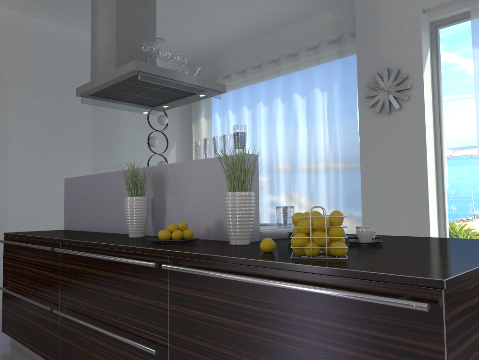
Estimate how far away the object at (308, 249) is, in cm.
141.3
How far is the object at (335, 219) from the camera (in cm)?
144.8
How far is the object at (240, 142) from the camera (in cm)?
219.6
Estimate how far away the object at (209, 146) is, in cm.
236.6
